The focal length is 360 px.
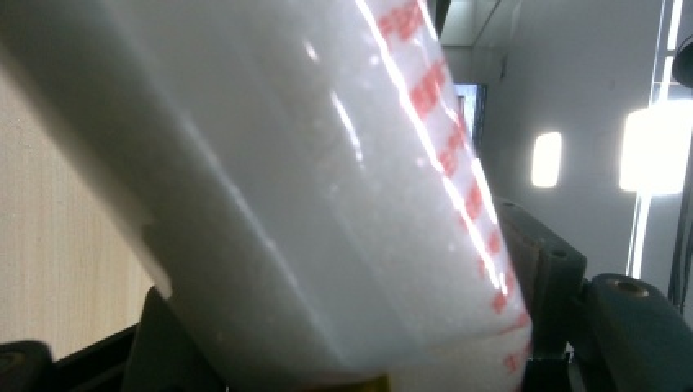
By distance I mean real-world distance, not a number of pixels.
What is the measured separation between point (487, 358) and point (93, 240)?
225mm

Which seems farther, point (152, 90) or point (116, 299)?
point (116, 299)

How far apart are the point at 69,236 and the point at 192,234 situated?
19.3cm

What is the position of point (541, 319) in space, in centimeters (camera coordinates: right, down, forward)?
(4.2, 2.6, 7.5)

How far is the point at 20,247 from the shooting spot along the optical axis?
166 mm

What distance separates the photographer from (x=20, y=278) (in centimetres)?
16.7

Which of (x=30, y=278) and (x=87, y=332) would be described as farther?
(x=87, y=332)

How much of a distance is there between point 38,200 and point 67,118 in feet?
0.568

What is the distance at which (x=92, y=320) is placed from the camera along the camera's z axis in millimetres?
212

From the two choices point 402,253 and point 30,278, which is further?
point 30,278

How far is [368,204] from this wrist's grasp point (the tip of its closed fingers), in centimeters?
6.4

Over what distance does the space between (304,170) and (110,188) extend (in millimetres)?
26

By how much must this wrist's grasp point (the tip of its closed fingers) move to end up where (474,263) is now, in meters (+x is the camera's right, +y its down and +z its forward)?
(0.011, 0.004, -0.057)

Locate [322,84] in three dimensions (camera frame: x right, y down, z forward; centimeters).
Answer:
(-0.3, -1.3, 4.2)

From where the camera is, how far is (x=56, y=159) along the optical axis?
178 mm

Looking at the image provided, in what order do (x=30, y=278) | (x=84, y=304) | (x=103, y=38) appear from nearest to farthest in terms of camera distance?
(x=103, y=38) → (x=30, y=278) → (x=84, y=304)

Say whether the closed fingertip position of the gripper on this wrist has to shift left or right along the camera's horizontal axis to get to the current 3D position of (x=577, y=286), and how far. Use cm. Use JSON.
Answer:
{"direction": "right", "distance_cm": 3.9}

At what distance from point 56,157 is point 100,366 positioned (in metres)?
0.158

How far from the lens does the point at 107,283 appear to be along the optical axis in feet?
0.722

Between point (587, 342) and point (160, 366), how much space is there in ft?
0.252

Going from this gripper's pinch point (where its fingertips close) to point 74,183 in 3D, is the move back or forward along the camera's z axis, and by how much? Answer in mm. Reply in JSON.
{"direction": "forward", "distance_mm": 77}

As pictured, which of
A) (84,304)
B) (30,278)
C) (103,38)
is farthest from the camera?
(84,304)

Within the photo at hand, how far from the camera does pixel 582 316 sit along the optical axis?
0.232 ft

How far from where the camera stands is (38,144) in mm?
168

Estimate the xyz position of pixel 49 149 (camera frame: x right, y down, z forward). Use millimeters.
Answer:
(-146, -23, 174)

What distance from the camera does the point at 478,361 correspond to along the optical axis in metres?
0.060

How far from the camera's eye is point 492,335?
0.060 m
